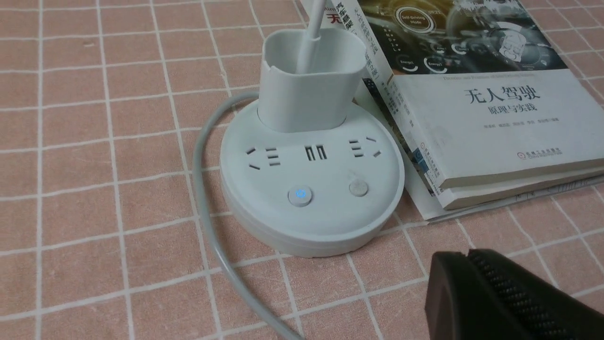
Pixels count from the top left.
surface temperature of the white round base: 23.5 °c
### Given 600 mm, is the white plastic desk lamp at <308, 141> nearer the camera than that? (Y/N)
Y.

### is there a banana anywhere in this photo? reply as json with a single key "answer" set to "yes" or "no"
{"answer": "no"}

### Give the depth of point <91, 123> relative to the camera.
Approximately 332 mm.

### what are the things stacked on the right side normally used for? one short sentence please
they're books, so they're normally used for reading and learning.

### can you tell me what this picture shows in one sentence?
a round white device with two buttons and a grey cable sits on a pinkish tiled surface next to a small stack of books, with a dark gripper part poking in at the bottom right.

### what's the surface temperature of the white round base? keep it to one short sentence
the white round base has a surface temperature of 23.5 °c.

